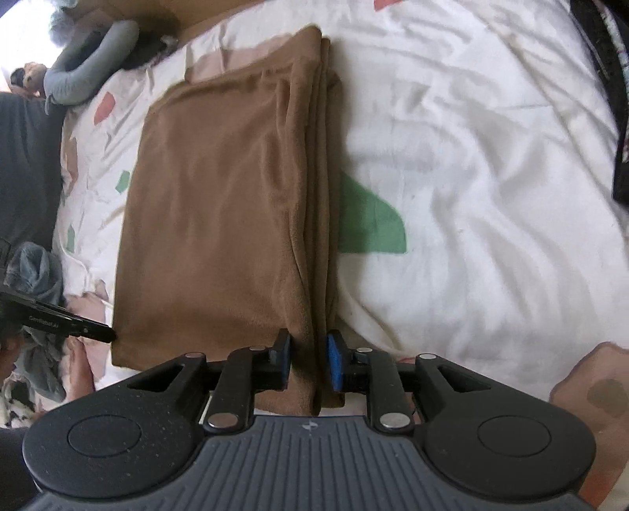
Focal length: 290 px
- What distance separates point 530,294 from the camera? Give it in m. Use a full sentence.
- From the lens, point 530,294 is about 0.137 m away.
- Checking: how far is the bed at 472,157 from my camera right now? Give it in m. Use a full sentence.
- Relative to the camera, the bed at 472,157 sits at a depth of 0.164 m.
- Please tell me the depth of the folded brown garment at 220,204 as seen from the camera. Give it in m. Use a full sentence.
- Judging by eye, the folded brown garment at 220,204 is 0.208 m from the camera.
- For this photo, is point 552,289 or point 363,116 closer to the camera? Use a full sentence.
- From the camera's viewpoint, the closer of point 552,289 and point 363,116 is point 552,289.
